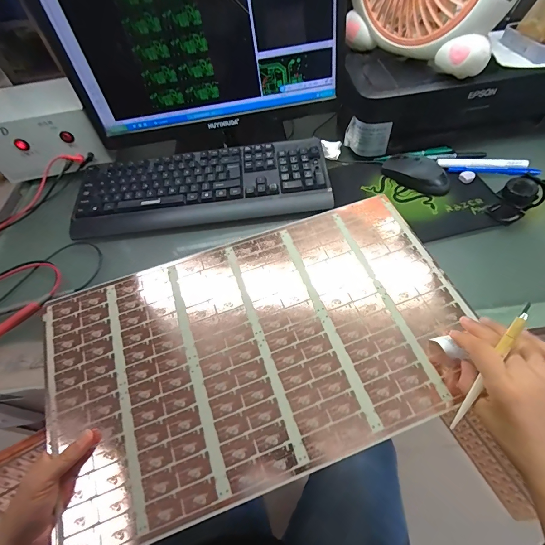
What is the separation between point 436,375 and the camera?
0.342 m

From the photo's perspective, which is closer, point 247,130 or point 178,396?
point 178,396

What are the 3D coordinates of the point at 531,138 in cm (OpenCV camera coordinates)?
(48.2, -24.9, 56.2)

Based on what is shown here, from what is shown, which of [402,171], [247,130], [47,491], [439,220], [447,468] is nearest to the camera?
[47,491]

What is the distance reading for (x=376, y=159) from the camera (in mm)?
565

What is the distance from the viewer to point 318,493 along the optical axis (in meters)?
0.496

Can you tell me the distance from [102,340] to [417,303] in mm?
401

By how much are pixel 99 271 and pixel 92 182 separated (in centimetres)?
18.7

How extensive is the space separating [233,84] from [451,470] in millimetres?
1184

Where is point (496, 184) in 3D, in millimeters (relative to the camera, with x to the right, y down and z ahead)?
(368, -145, 496)

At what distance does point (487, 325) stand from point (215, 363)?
0.311m

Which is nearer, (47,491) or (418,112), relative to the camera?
(47,491)

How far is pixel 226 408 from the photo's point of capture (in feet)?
1.129

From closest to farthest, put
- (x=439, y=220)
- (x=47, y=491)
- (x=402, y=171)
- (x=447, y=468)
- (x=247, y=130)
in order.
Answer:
(x=47, y=491)
(x=439, y=220)
(x=402, y=171)
(x=247, y=130)
(x=447, y=468)

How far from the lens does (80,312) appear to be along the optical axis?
41.3 cm

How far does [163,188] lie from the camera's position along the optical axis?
1.757 ft

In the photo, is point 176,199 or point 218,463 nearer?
point 218,463

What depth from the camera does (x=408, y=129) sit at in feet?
1.750

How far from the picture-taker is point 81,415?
1.174 feet

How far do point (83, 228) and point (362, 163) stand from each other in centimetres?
49.4

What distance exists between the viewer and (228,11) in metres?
0.534

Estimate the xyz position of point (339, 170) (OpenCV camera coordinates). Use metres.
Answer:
(0.121, -0.182, 0.550)

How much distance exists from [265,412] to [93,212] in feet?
1.394
